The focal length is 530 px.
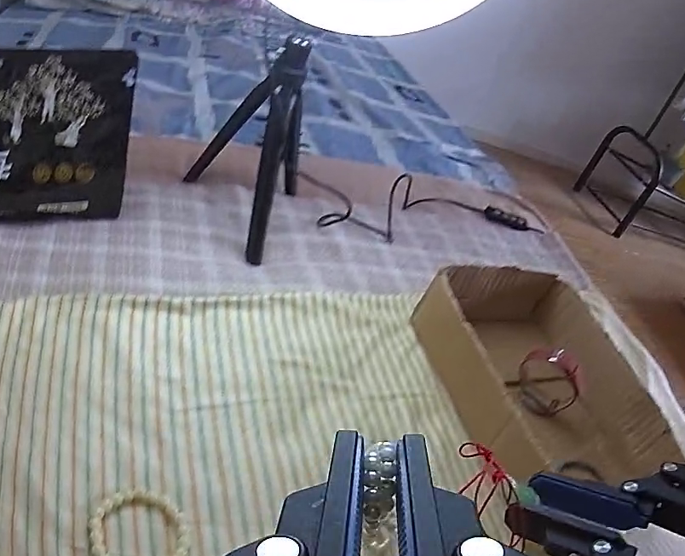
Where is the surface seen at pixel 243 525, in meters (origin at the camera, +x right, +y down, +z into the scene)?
(-0.060, 0.142, 0.277)

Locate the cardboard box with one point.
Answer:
[486,323]

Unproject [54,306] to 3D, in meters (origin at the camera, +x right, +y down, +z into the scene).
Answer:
(-0.211, 0.018, 0.344)

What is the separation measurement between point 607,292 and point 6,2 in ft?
5.81

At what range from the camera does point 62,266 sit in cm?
37.9

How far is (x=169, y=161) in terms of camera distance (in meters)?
0.55

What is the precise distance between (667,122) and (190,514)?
2453 millimetres

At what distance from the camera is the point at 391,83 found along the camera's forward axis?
1.15 m

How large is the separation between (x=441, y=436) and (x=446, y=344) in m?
0.08

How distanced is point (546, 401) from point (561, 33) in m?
1.83

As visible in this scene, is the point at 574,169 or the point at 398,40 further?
the point at 574,169

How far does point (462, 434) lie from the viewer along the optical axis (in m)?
0.39

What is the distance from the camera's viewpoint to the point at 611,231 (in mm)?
1882

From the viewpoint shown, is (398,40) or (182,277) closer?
(182,277)

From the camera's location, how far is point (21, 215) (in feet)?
1.30

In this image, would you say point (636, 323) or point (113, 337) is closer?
point (113, 337)

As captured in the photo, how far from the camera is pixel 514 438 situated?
336 mm

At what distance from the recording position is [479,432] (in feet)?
1.23
